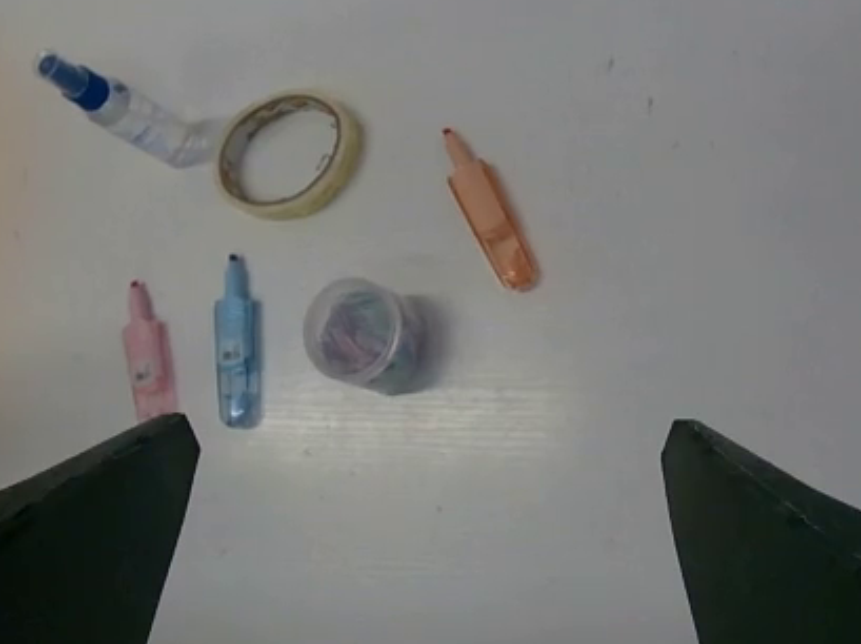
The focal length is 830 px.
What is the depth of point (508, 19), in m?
0.52
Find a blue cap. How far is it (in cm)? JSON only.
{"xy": [81, 83], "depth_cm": 47.6}
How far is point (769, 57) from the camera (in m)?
0.47
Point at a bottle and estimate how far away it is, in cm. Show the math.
Pixel: (177, 142)
Edge pixels: (36, 68), (213, 157)
Span in pixels = √((213 − 36)² + (157 − 68)²) = 198 px
Real span ≈ 13.1 cm
Depth = focal length × real span / span in pixels = 830 × 13.1 / 198 = 54.9 cm
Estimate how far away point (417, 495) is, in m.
0.49
